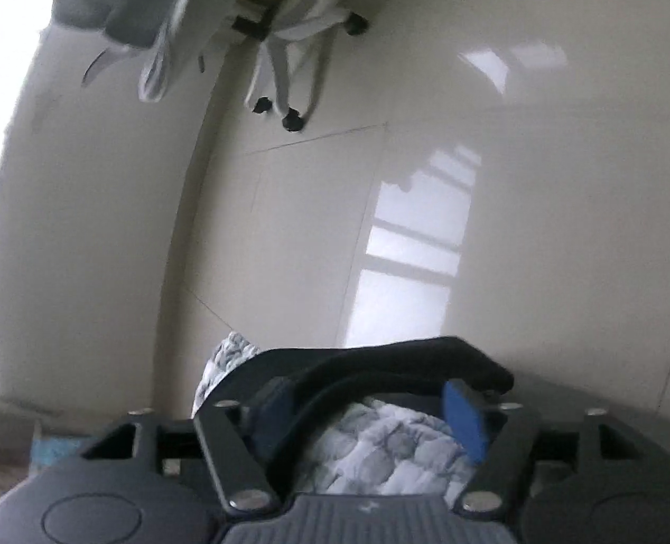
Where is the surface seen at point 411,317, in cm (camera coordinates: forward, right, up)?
(60.8, 12.0, -7.2)

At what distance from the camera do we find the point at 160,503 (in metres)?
0.051

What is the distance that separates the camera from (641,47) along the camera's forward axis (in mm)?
338

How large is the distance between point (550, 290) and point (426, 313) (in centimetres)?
20.9

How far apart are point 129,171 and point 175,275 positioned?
57.1 cm

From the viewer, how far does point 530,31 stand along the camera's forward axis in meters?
0.494

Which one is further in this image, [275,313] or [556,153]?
[275,313]

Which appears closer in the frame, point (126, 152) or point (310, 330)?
point (310, 330)

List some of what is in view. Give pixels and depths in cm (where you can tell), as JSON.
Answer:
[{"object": "tiled floor", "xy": [522, 205], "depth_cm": 47.7}, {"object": "shirt", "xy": [417, 357]}, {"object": "white office chair", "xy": [279, 42], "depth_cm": 103.2}, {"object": "bed cover", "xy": [379, 443]}]

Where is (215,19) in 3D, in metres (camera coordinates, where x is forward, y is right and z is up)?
(0.775, -0.300, 0.610)

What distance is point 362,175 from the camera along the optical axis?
2.577ft

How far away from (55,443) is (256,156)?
1.527 meters

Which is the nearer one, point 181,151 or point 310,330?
point 310,330

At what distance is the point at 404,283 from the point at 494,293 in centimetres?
17.7

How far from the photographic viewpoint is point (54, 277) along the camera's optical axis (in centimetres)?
152.5

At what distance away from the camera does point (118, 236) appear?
169.3 centimetres

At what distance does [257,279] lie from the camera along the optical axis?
1136mm

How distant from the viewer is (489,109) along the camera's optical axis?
1.797ft
